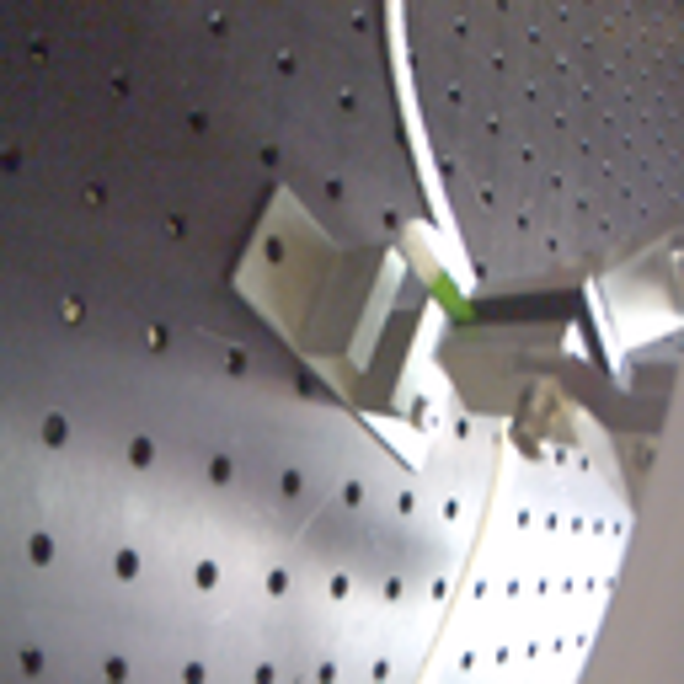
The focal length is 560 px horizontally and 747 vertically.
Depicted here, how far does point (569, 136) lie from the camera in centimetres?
26.1

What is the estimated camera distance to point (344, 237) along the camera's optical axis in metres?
0.183

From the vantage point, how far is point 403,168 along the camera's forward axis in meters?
0.197

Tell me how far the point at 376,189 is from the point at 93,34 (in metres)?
0.100

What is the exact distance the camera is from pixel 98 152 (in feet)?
0.452

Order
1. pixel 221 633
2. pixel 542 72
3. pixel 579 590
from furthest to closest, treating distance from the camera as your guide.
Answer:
pixel 579 590, pixel 542 72, pixel 221 633

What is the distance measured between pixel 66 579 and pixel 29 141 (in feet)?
0.287

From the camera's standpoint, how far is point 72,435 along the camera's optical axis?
0.135m

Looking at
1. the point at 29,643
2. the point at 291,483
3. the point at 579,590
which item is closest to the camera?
the point at 29,643

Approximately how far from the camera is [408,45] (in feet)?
0.653

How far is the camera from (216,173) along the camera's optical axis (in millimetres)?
158

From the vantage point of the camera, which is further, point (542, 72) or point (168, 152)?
point (542, 72)

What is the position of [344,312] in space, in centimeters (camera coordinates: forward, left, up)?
(16.0, 0.1, 0.7)

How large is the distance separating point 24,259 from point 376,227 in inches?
4.45

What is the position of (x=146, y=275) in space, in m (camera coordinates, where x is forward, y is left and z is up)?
(0.146, 0.054, 0.015)

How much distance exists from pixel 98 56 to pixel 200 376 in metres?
0.074

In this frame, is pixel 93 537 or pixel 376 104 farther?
pixel 376 104

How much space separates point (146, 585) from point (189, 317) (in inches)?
2.30

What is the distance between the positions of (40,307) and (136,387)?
0.102ft

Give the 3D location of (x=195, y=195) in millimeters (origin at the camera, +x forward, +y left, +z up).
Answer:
(154, 43, 32)

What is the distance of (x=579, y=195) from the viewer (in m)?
0.267

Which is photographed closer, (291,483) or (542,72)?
(291,483)

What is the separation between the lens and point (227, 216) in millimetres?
160
